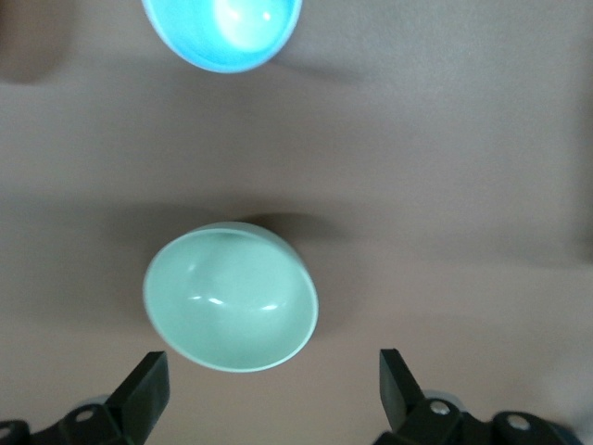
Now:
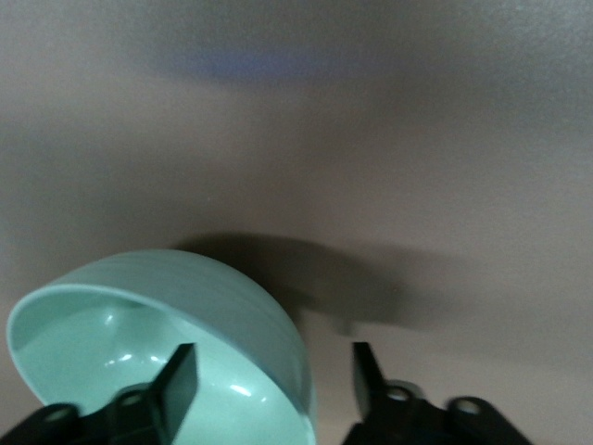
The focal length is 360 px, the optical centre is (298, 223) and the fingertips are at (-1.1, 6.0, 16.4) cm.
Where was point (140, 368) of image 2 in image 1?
[205, 306]
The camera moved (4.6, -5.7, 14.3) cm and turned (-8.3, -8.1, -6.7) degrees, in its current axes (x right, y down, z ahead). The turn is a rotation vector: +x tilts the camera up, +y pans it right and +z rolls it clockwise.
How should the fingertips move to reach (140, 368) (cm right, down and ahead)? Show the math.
In image 1: (205, 306)
Lens distortion: small
Without the rotation = (205, 306) rotated by (8.3, 8.1, 6.7) degrees = (253, 243)
Parallax in y = 243 − 368 = -125 px
Pixels from centre = 243 − 223 = 20 px
Depth = (focal length × move down − pixels from centre × move ahead) ÷ parallax = (360 × (-5.7) − 20 × 14.3) ÷ (-125) = (-2052 − 286) ÷ (-125) = -2338 ÷ (-125) = 18.7 cm
Right of the camera = (x − centre x) × depth ÷ focal length = (140 − 298) × 18.7 ÷ 360 = -8.2 cm
Down from the camera = (y − centre y) × depth ÷ focal length = (368 − 223) × 18.7 ÷ 360 = 7.5 cm
From the fingertips = (right, down, depth) − fingertips = (-8.2, 7.5, 18.7) − (-1.1, 6.0, 16.4) = (-7.1, 1.5, 2.3) cm
Is that point where the fingertips would close? no
